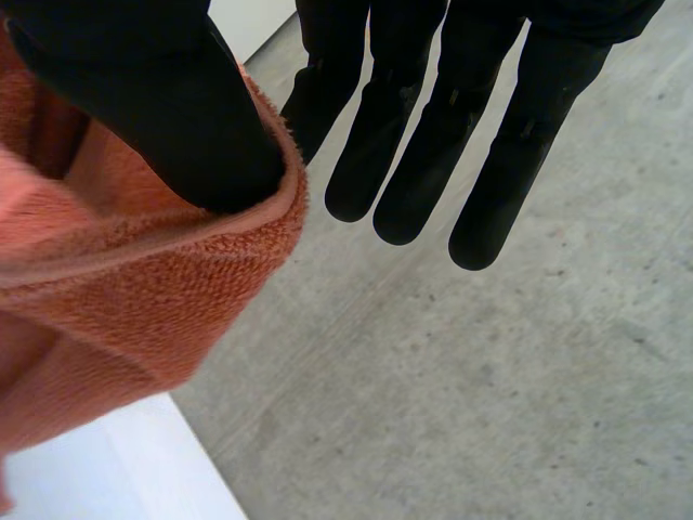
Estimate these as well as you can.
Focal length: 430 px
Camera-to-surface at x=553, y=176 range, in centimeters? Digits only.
65.2
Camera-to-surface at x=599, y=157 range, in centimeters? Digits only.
64.0
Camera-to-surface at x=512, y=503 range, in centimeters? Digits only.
53.6
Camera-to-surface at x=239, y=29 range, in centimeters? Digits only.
88.1
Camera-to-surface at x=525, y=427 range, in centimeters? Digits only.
55.9
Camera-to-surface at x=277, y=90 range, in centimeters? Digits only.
88.2
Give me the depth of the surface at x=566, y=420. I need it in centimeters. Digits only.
54.6
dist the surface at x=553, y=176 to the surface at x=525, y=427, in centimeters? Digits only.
37.0
